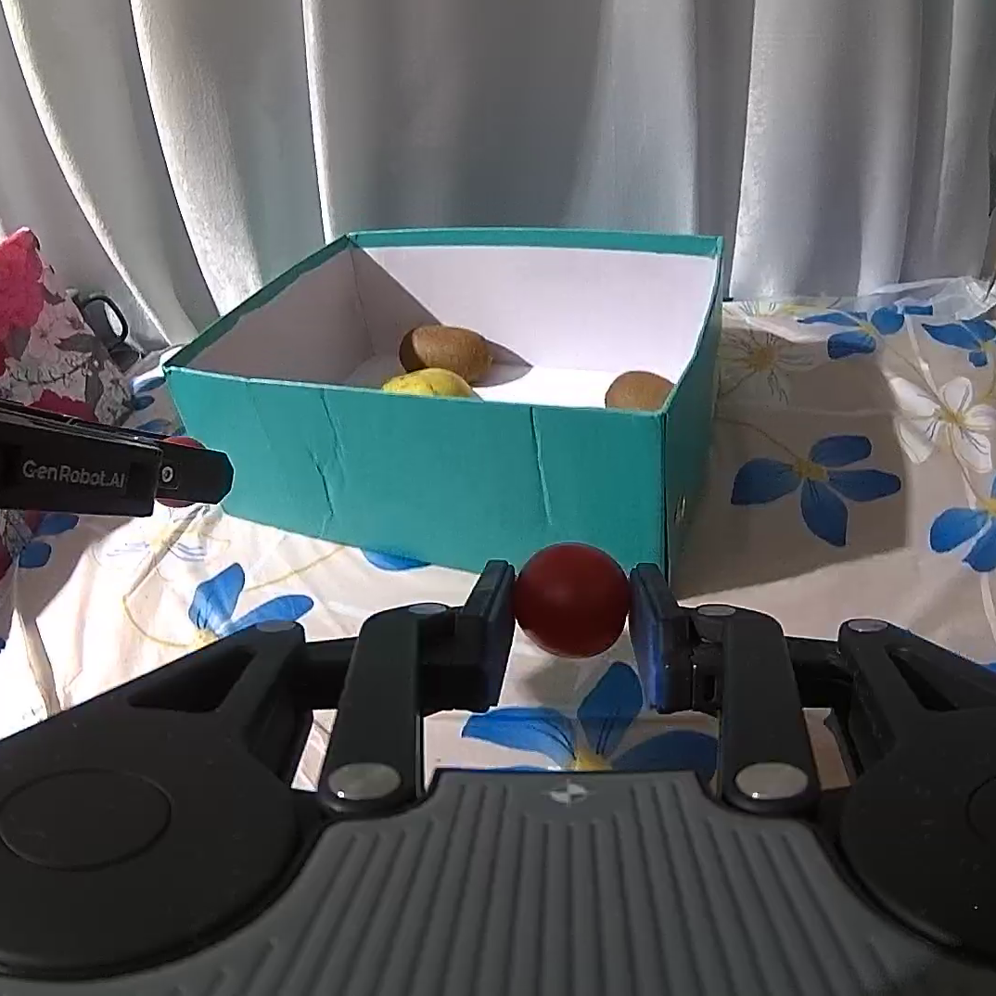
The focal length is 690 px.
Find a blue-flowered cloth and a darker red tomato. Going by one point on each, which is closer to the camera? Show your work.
Blue-flowered cloth: at (977, 496), depth ≈ 35.4 cm
Darker red tomato: at (571, 600), depth ≈ 12.9 cm
Depths: 12.9 < 35.4
Answer: darker red tomato
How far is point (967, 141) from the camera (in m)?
0.478
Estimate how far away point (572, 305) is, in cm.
47.8
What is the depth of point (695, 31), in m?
0.457
